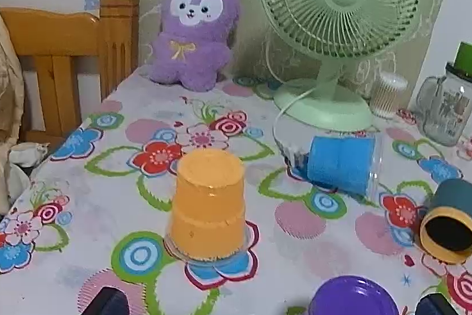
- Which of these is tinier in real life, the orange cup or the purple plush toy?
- the orange cup
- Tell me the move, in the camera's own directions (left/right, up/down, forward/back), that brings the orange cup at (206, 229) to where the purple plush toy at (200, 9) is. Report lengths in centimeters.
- left 6.3 cm / up 32.5 cm / forward 24.3 cm
